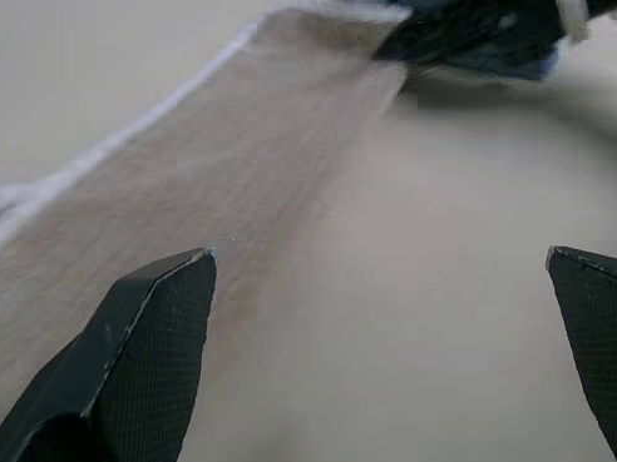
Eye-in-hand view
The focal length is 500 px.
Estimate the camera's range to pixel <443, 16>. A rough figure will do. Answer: I'd estimate 12 in.
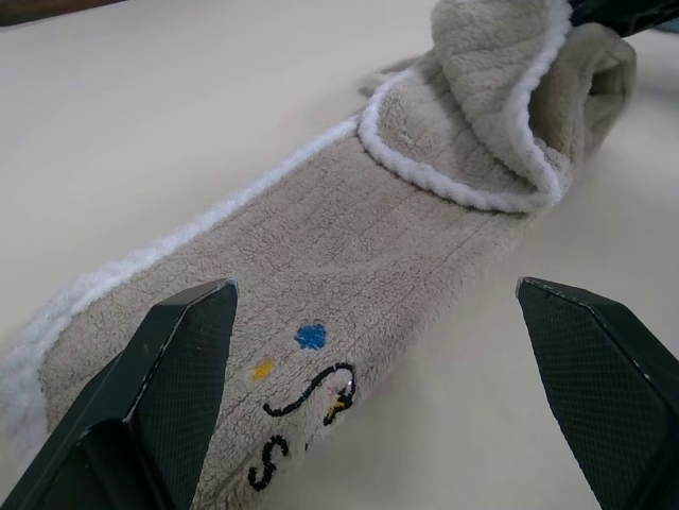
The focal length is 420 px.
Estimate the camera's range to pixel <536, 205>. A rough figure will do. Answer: I'd estimate 7 in.
